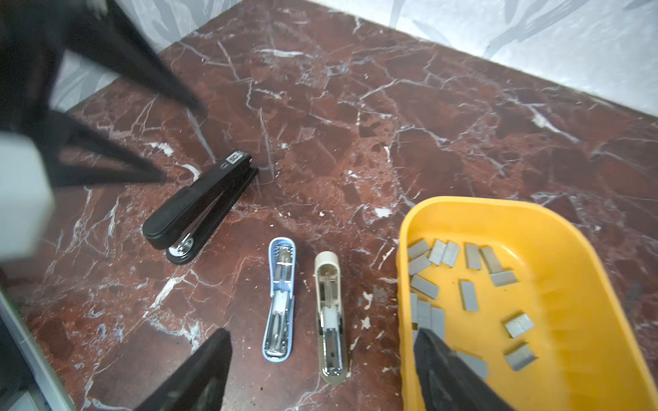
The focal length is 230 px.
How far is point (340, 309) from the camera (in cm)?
22.5
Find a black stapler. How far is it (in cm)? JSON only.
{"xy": [179, 228], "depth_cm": 24.8}
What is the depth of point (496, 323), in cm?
23.2
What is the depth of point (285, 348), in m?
0.226
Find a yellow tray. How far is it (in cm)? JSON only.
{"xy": [590, 371], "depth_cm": 18.9}
